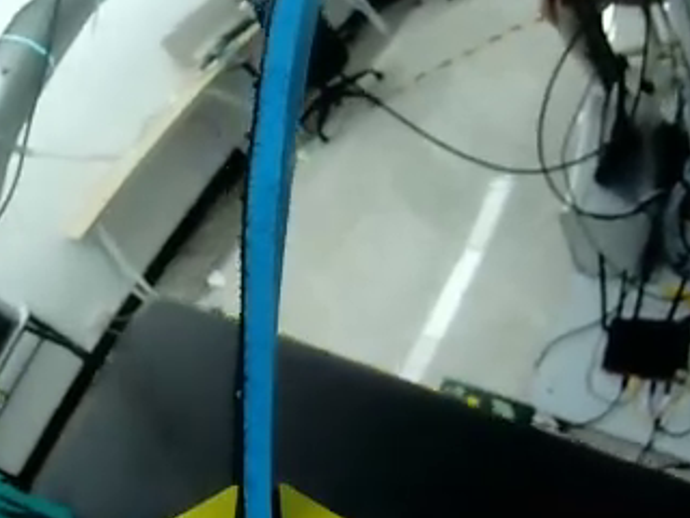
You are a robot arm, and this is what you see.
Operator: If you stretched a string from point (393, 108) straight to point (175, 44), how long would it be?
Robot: Around 1717 millimeters.
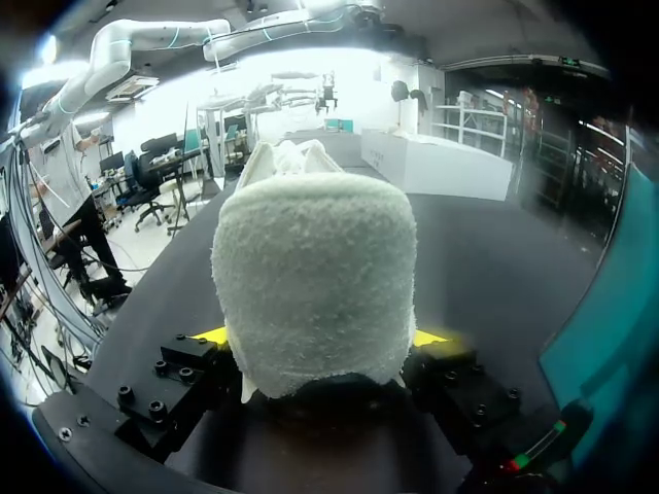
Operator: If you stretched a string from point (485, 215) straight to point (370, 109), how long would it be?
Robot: Around 4513 millimeters.
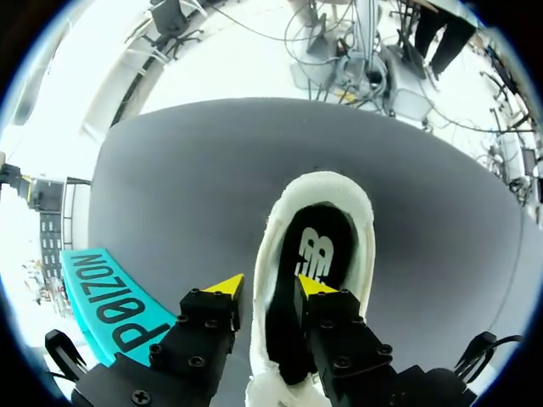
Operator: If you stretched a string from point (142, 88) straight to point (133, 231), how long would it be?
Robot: Around 2829 millimeters.
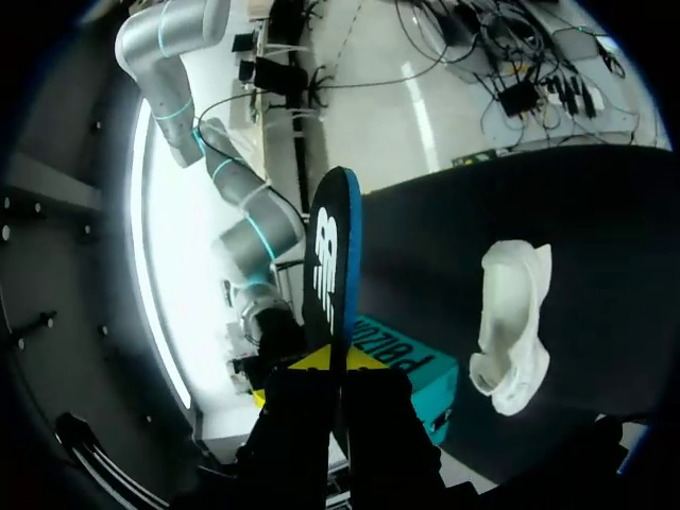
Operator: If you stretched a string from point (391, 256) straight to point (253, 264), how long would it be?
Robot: Around 338 millimeters.
